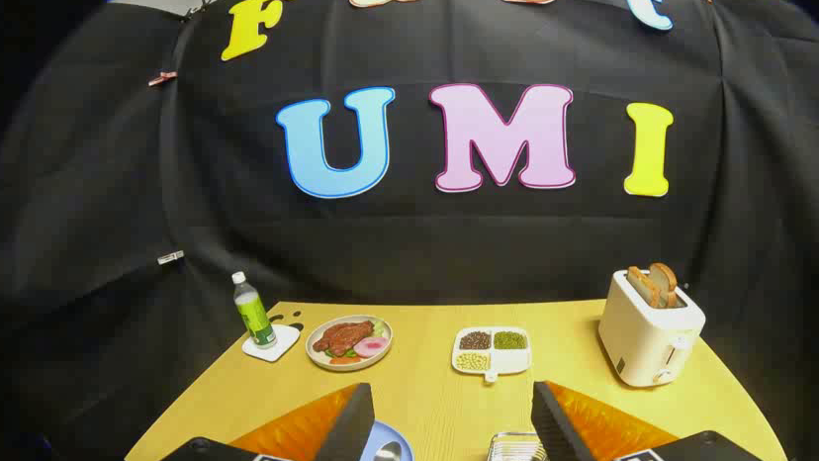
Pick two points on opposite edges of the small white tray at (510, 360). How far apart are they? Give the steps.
Real size ≈ 16.3 cm
Edges: (451, 355), (531, 355)
Size in the image = 531 - 451 = 80 px
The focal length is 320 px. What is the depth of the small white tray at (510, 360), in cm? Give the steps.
Depth = focal length × real size / size in the image = 320 × 16.3 / 80 = 65.2 cm
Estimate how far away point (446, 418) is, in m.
0.48
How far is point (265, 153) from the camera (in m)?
0.76
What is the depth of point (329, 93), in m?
0.69
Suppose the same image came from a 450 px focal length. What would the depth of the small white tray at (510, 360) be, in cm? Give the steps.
Depth = focal length × real size / size in the image = 450 × 16.3 / 80 = 91.7 cm
